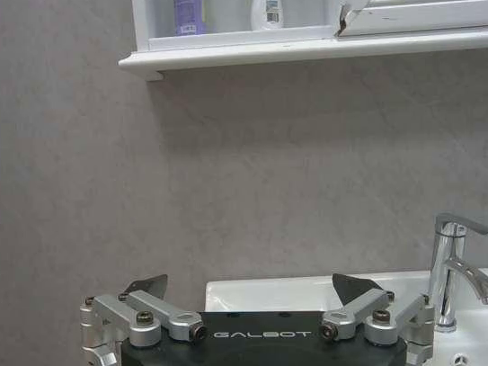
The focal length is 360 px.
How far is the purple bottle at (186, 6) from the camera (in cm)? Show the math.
True span ≈ 4.2 cm
Opposite edges: (174, 8), (203, 5)
Span in the image = √((203 - 174)² + (8 - 5)²) = 29 px
Depth = focal length · true span / span in the image = 360 · 4.2 / 29 = 52.1 cm
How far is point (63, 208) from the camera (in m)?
0.650
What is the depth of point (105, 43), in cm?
58.9
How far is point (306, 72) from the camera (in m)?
0.586
